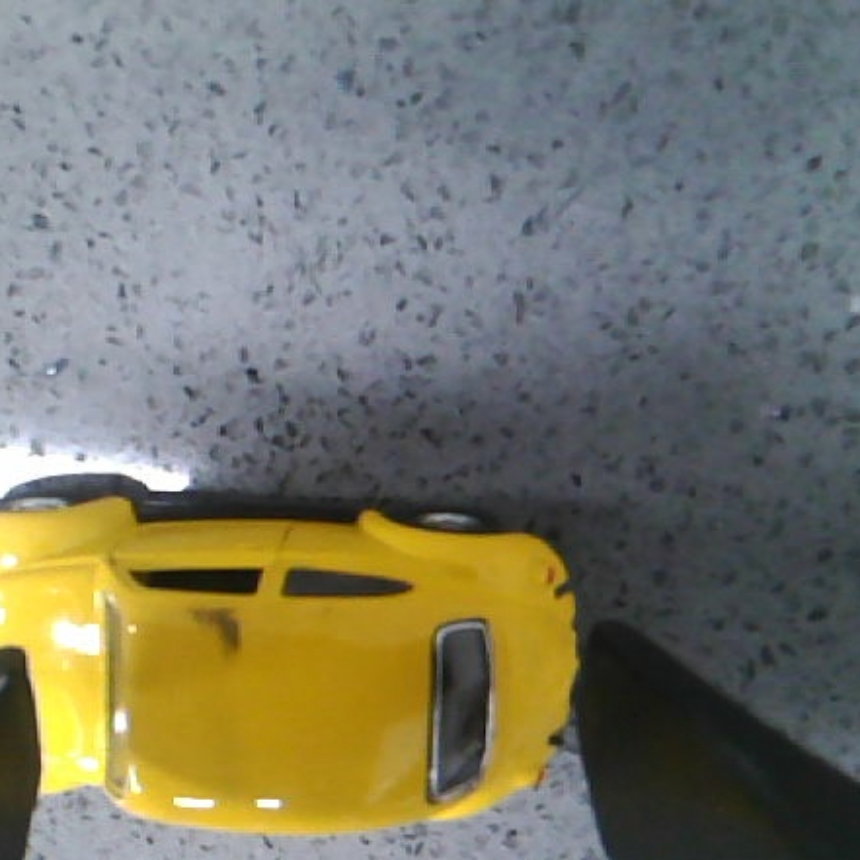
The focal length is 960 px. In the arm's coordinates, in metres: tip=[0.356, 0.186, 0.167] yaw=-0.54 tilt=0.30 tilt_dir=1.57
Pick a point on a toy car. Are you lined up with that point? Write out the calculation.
Toy car: pixel (252, 664)
Where the gripper would land: (342, 663)
Gap right in the image ~ -0.013 m
Gap up in the image ~ -0.001 m
Image right, in the arm's axes = (cos(yaw), sin(yaw)) = (cos(-0.54), sin(-0.54)) = (0.858, -0.514)
Image up, in the arm's axes = (-sin(yaw), cos(yaw)) = (0.514, 0.858)
Move = gap right * image right + gap up * image up = -0.013 * (0.858, -0.514) + (-0.001) * (0.514, 0.858) = (-0.012, 0.006) m
New position = tip + move = (0.356, 0.186) + (-0.012, 0.006) = (0.344, 0.192) m
Distance to move = sqrt((-0.012)**2 + 0.006**2) = 0.013 m
Lined up (within 0.02 m)? 0.013 < 0.02, so yes
